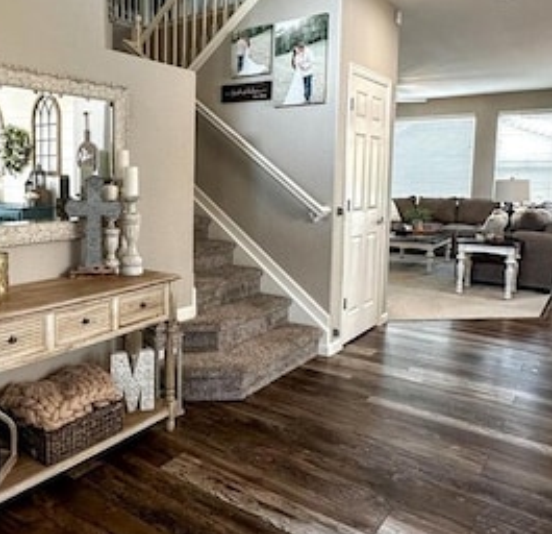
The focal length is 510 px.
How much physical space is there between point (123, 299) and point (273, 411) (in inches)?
38.8

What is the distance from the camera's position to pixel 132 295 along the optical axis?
92.2 inches

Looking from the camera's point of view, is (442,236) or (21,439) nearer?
(21,439)

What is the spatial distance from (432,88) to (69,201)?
6.76 metres

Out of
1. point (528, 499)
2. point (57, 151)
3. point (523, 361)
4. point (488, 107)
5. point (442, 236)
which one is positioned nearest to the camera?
point (528, 499)

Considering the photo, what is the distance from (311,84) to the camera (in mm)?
3338

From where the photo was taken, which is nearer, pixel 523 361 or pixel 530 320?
pixel 523 361

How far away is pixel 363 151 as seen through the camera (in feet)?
11.8

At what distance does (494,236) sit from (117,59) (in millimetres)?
4644

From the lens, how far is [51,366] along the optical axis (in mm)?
2519

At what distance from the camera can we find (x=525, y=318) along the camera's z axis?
14.3 ft

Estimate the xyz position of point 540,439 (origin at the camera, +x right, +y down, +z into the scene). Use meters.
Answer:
(1.31, 0.82, 2.34)

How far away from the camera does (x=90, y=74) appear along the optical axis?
7.90 ft

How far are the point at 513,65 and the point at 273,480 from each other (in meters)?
5.80

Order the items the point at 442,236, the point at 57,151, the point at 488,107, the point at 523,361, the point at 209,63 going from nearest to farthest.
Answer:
the point at 57,151 < the point at 523,361 < the point at 209,63 < the point at 442,236 < the point at 488,107

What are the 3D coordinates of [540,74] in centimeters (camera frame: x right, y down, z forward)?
(365, -265, 614)

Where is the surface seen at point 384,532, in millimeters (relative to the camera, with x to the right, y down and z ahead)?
(413, 910, 1810)

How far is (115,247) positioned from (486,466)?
1939 millimetres

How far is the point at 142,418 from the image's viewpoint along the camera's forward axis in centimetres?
247

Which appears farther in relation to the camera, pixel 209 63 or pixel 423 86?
pixel 423 86

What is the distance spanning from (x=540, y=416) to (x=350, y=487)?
1.20 m

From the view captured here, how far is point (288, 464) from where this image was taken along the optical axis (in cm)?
226

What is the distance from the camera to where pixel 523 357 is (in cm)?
338
